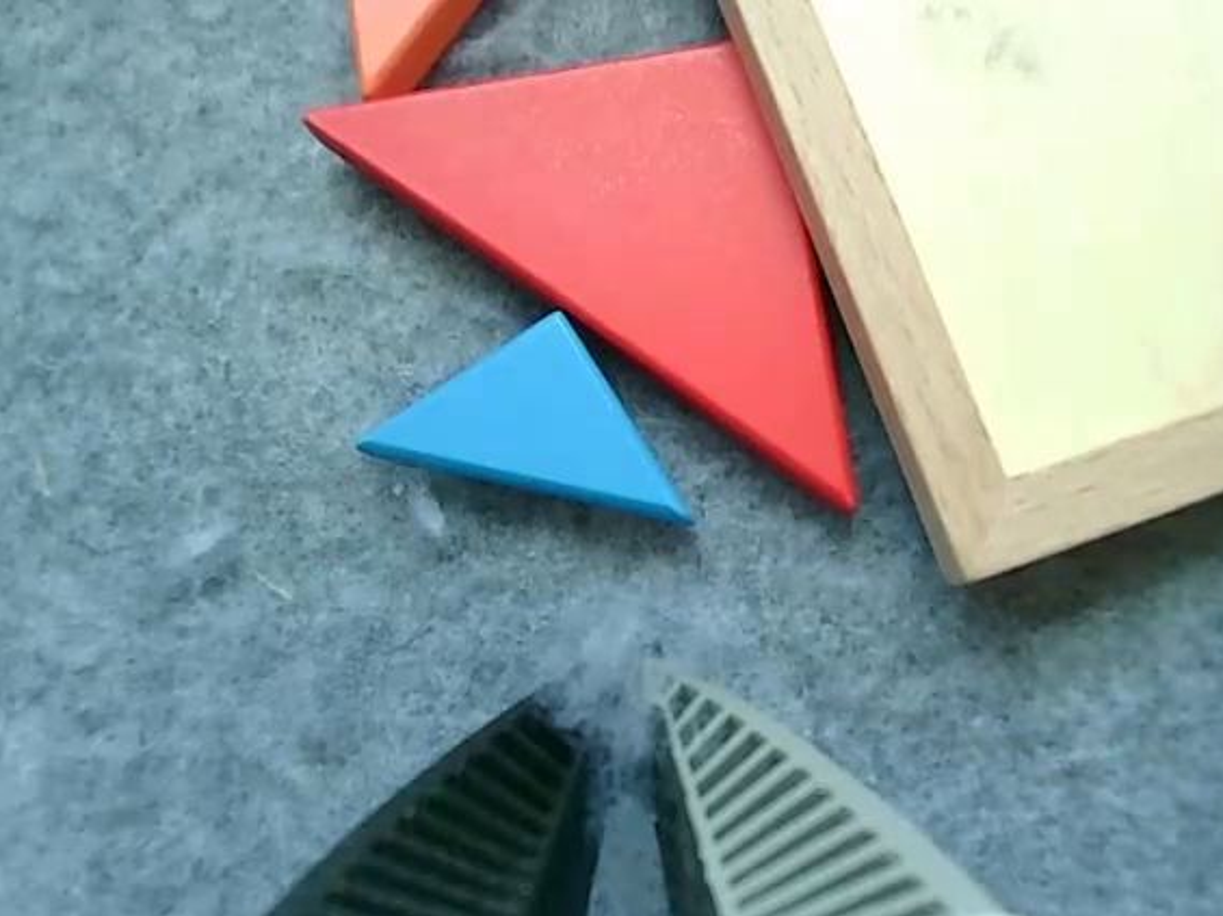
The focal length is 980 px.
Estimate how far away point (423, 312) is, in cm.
14.5
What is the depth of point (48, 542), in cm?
14.7
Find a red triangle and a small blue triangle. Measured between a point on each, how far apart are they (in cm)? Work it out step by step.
Red triangle: at (626, 185), depth ≈ 13.4 cm
Small blue triangle: at (533, 421), depth ≈ 13.2 cm
Gap in the image plane ≈ 3.5 cm
Depth gap = 13.4 - 13.2 = 0.2 cm
Straight-line distance = sqrt(gap in the image plane^2 + depth gap^2) = sqrt(3.5^2 + 0.2^2) = 3.5 cm
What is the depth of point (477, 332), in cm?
14.4
